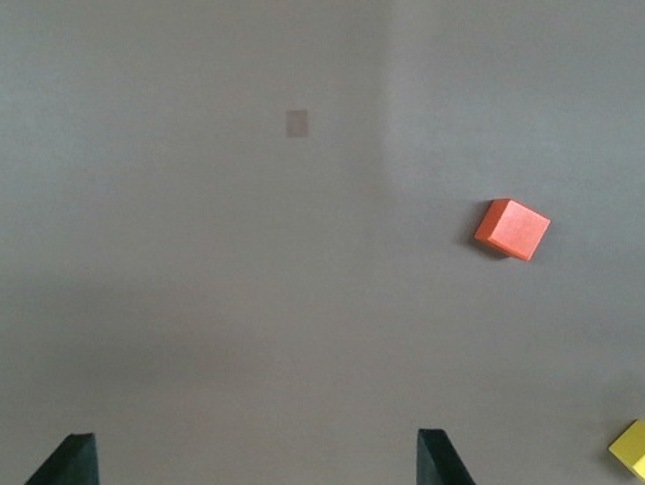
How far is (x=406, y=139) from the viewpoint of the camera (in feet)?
1.961

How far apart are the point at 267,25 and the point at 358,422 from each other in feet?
1.484

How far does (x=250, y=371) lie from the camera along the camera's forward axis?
608mm

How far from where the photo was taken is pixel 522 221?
57.0cm

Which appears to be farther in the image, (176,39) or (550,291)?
(550,291)

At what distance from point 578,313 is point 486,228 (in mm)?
152

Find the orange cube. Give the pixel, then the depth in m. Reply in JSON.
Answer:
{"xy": [511, 229], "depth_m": 0.570}

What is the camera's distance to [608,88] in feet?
1.984

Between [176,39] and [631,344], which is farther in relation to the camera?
[631,344]

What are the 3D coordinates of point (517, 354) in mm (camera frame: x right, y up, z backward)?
(219, -126, -622)

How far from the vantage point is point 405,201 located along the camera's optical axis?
60.3cm

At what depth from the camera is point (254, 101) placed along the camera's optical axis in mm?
587

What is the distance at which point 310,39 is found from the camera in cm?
58.5

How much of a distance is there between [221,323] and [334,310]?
127 millimetres

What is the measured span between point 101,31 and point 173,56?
0.276 ft

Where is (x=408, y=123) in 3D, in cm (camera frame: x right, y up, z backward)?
(9.3, 13.0, -59.7)

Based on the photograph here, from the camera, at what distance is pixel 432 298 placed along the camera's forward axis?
0.612 m
